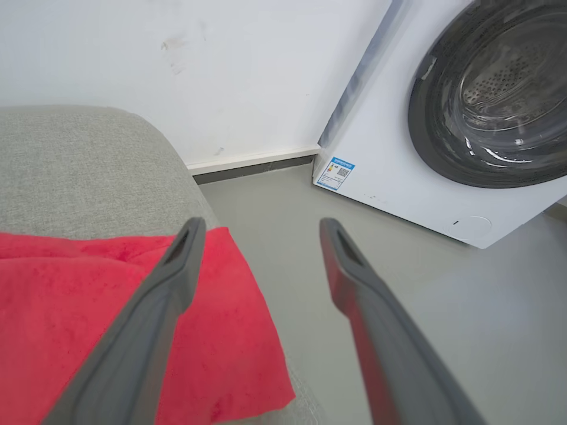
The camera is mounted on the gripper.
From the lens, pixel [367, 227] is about 979 mm away.
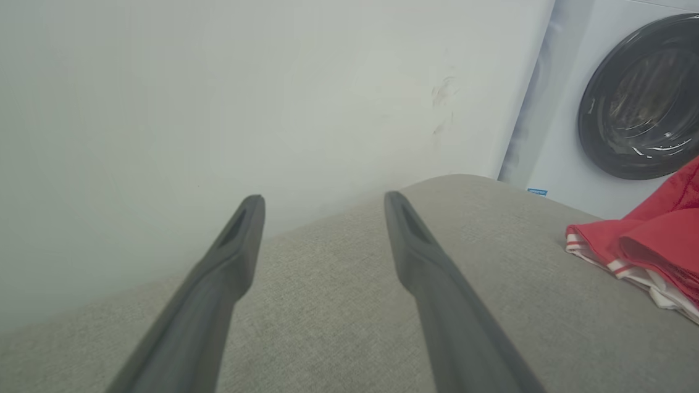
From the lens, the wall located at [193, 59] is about 333 mm away.
